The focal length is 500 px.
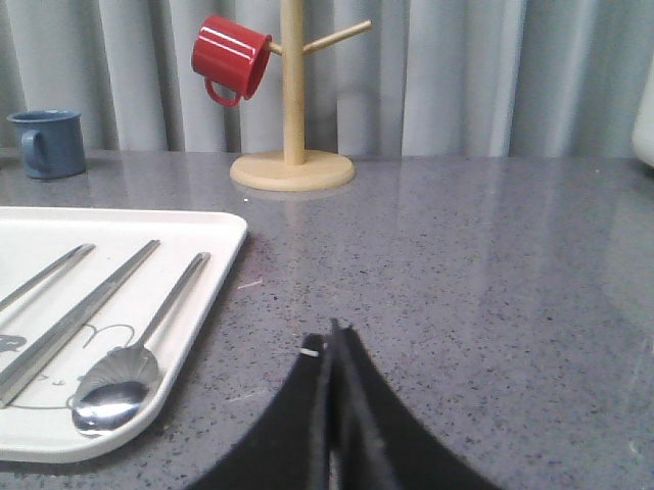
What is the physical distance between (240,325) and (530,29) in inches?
21.56

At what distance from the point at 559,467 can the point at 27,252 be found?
385 mm

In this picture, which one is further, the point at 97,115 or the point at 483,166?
the point at 97,115

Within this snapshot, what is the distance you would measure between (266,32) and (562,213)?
1.314ft

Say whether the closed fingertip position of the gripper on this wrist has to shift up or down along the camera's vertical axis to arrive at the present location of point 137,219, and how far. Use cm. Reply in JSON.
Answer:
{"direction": "up", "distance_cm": 4.4}

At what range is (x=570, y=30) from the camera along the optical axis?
2.032 ft

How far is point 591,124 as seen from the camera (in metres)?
0.678

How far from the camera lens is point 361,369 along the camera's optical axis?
0.306 ft

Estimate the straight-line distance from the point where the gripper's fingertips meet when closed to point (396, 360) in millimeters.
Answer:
163

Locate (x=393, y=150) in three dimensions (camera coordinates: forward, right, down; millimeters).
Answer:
(699, 98, -115)

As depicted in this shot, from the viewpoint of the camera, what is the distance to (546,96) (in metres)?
0.662

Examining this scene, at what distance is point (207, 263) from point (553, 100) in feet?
1.695

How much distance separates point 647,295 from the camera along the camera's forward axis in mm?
340

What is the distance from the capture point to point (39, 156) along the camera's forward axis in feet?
1.869

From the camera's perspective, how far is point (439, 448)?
0.228 ft

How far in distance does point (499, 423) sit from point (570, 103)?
54.7 cm

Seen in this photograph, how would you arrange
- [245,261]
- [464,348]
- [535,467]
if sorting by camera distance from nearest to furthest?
[535,467], [464,348], [245,261]

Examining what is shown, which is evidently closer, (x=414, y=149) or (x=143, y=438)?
(x=143, y=438)

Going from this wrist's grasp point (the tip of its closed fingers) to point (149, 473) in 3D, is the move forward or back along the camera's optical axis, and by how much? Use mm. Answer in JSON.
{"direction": "forward", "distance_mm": 88}

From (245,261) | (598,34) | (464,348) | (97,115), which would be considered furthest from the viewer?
(97,115)

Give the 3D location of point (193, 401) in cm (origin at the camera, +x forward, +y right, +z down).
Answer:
(24.3, -6.2, 8.1)

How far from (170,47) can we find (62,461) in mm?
566

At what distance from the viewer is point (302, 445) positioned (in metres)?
0.070

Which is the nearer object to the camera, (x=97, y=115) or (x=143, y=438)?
(x=143, y=438)

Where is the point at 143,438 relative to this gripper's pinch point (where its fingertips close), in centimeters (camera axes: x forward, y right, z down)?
(10.5, -8.2, 5.8)

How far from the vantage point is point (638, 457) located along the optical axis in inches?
8.35

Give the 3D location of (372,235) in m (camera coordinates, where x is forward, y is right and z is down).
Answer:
(0.436, 0.042, 0.002)
